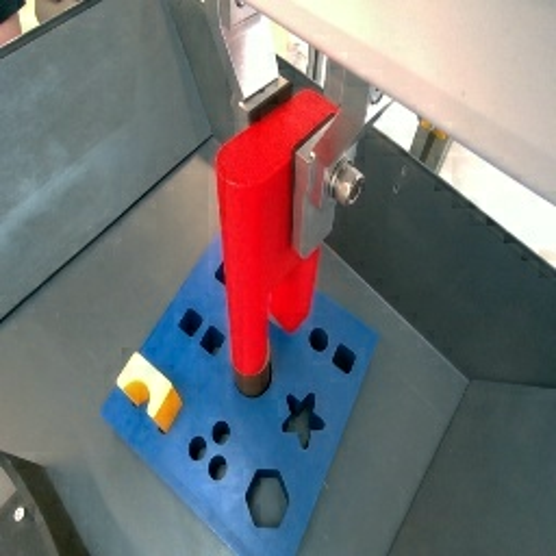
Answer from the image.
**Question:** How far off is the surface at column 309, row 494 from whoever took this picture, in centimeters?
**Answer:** 33.5 centimeters.

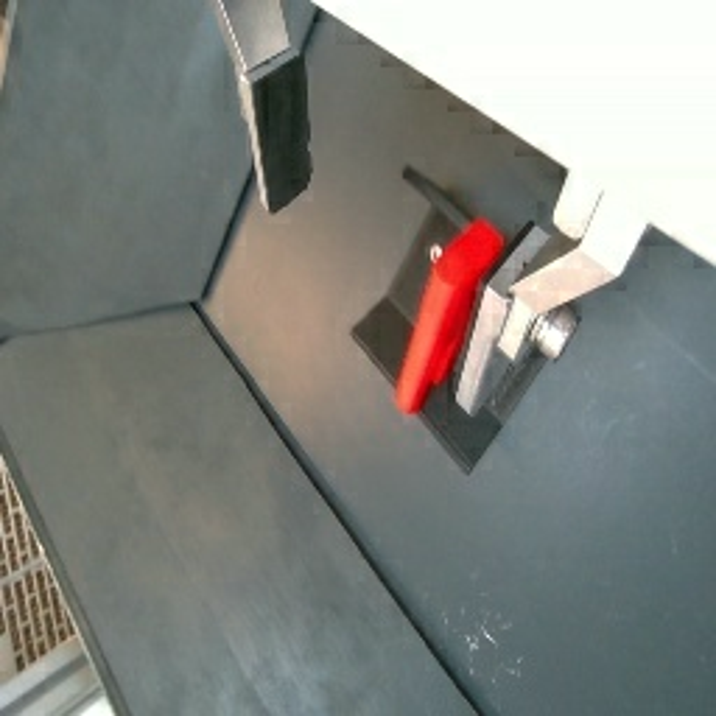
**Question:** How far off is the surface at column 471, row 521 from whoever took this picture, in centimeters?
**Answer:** 34.4 centimeters.

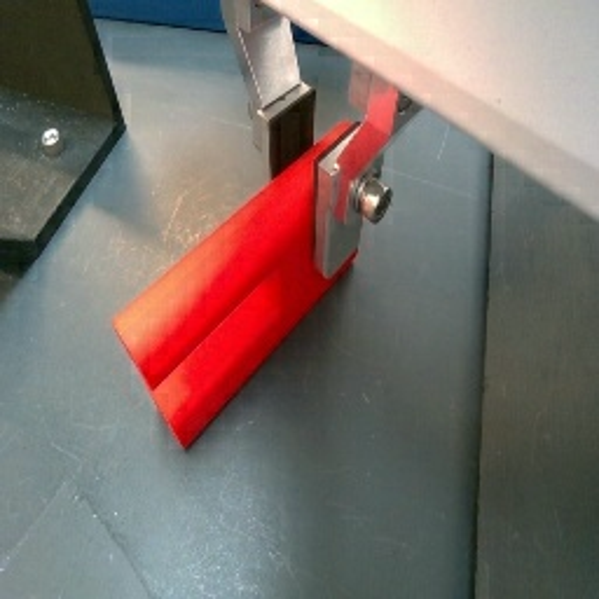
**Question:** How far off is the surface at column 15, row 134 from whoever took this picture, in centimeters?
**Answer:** 20.1 centimeters.

